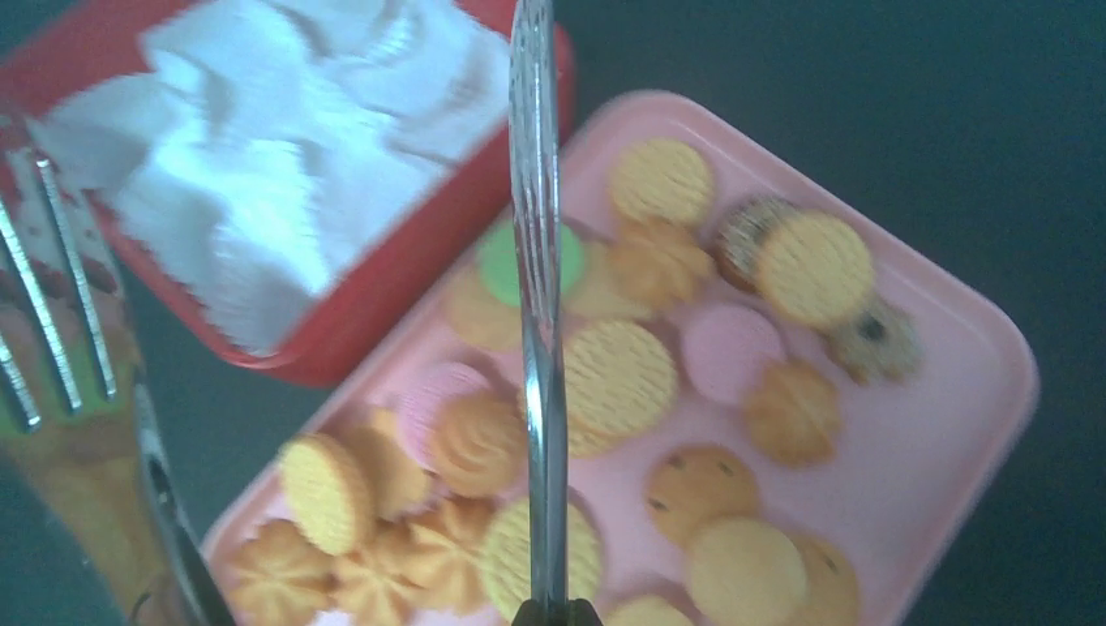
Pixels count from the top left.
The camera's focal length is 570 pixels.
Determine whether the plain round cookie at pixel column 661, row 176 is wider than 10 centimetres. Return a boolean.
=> false
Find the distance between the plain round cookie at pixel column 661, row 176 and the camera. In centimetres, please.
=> The plain round cookie at pixel column 661, row 176 sits 25.5 centimetres from the camera.
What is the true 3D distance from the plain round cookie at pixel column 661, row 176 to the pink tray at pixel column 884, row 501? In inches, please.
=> The 3D distance between the plain round cookie at pixel column 661, row 176 and the pink tray at pixel column 884, row 501 comes to 6.5 inches.
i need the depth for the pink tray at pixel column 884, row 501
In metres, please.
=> The depth of the pink tray at pixel column 884, row 501 is 0.225 metres.
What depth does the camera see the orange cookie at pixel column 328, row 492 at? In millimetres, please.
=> From the viewpoint of this photo, the orange cookie at pixel column 328, row 492 is 205 millimetres away.
